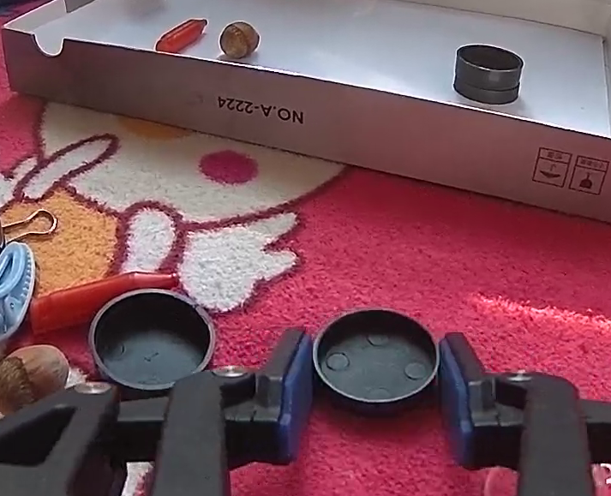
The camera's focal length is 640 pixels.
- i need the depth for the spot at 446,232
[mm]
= 218
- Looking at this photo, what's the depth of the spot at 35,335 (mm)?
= 176
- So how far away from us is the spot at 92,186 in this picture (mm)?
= 235
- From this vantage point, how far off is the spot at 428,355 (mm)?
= 152
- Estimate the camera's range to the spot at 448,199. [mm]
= 233
